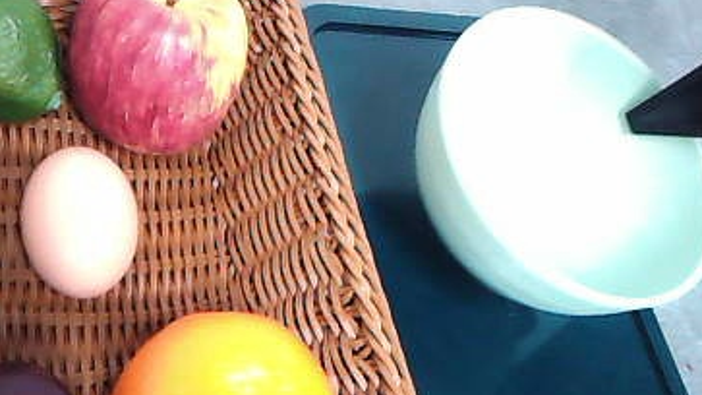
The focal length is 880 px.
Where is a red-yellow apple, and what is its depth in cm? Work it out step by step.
Pixel: (161, 30)
Endpoints: (74, 20), (234, 89)
Size in pixels = √((234 - 74)² + (89 - 20)²) = 174 px
True size ≈ 6.6 cm
Depth = focal length · true size / size in pixels = 880 · 6.6 / 174 = 33.4 cm
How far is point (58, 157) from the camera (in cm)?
32.7
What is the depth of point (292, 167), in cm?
35.5
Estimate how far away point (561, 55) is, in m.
0.41
